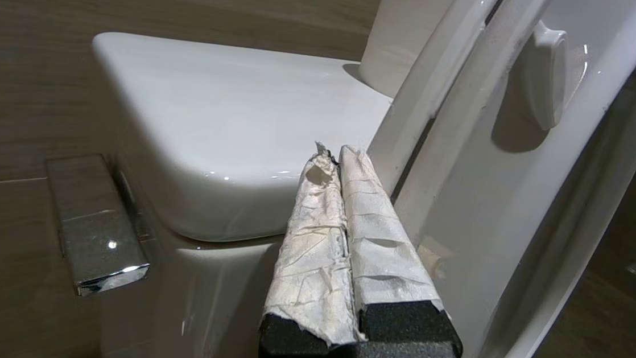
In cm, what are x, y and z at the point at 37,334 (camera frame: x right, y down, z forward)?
(-32.4, 18.0, 40.5)

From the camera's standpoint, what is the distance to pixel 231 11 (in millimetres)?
357

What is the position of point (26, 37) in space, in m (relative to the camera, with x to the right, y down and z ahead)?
(-0.220, -0.107, 0.267)

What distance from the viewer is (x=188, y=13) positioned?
0.333 meters

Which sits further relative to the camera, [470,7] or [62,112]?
[62,112]

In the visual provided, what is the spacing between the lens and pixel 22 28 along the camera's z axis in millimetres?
262

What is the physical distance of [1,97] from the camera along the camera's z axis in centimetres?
27.4

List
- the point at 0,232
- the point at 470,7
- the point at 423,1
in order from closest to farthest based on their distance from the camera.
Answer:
the point at 470,7
the point at 423,1
the point at 0,232

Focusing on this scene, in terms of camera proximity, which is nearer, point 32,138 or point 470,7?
point 470,7

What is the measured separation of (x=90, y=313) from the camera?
438mm

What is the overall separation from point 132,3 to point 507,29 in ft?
0.980

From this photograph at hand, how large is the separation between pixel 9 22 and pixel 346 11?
1.084 feet

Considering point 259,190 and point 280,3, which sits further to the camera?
point 280,3

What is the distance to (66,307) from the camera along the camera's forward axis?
412 millimetres

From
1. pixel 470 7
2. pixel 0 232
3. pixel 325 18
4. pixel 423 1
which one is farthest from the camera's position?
pixel 325 18

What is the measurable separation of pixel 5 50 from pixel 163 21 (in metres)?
0.121

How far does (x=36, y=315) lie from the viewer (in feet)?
1.282

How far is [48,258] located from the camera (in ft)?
1.201

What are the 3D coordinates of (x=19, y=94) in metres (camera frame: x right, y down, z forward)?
(-0.238, -0.067, 0.281)

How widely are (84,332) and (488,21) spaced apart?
53.7cm

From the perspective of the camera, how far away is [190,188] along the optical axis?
12.8 cm

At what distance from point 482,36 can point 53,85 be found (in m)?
0.323
